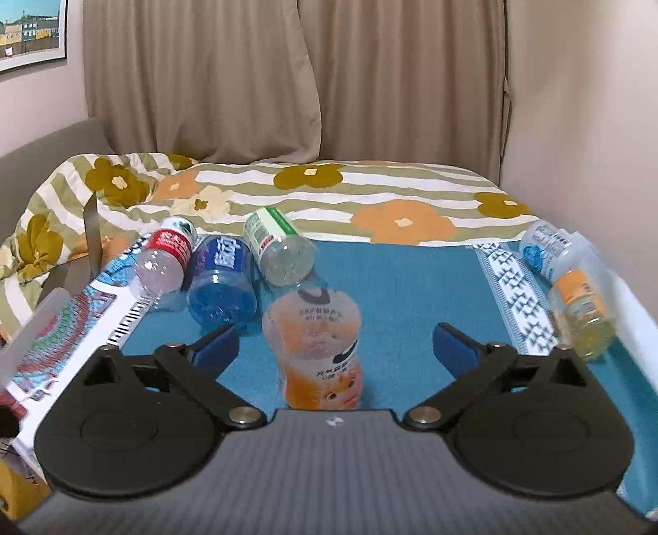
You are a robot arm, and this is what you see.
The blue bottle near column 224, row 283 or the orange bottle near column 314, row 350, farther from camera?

blue bottle

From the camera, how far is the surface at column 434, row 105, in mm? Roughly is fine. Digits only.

1283

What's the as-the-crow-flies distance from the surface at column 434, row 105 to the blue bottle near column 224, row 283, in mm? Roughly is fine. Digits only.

1383

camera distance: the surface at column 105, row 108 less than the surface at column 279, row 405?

No.

